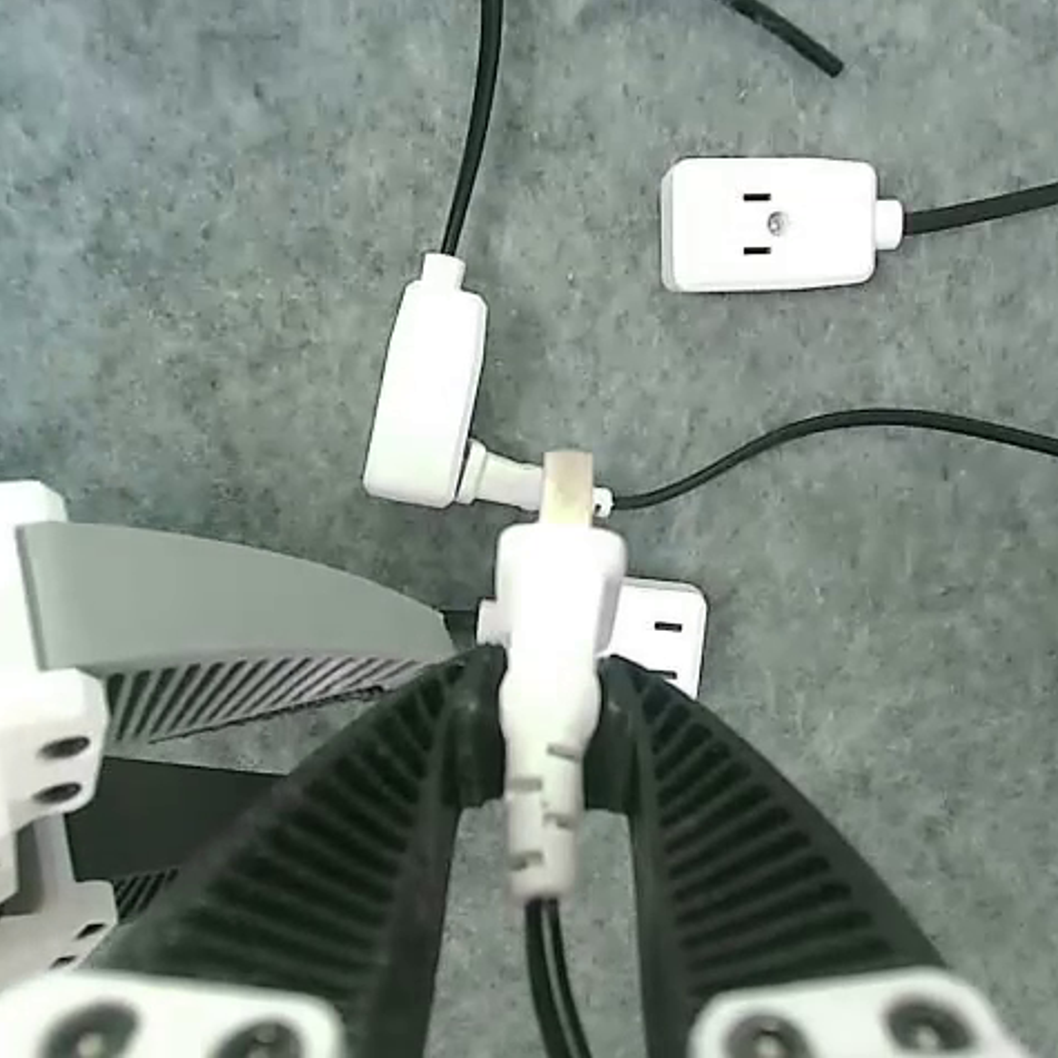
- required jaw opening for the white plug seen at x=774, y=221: 0.029 m
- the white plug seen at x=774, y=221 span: 0.059 m
